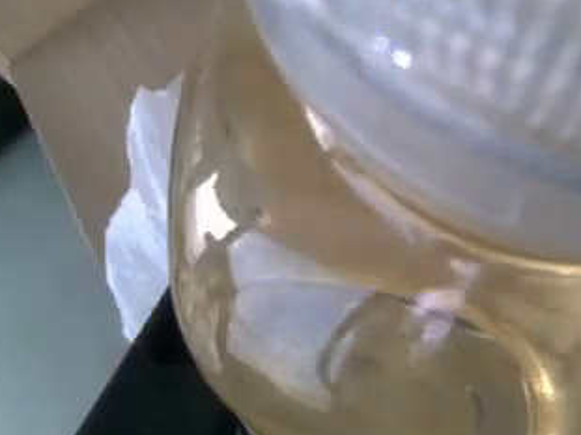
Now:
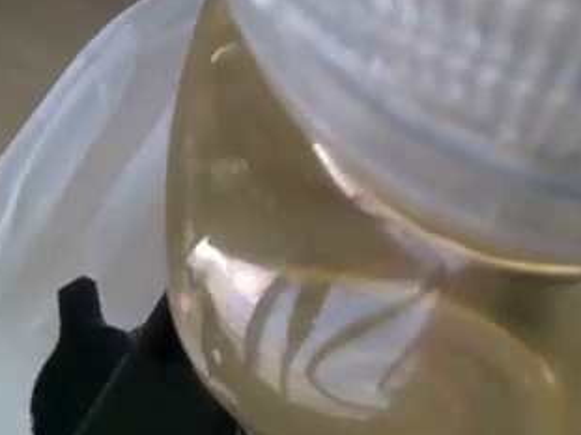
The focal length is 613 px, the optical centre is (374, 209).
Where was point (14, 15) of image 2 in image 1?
out of view
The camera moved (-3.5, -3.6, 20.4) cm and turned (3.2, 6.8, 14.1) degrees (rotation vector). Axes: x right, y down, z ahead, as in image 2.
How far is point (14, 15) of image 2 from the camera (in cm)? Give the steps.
Match in image 1: out of view, so can't triangulate
Estimated depth ≈ 47.9 cm
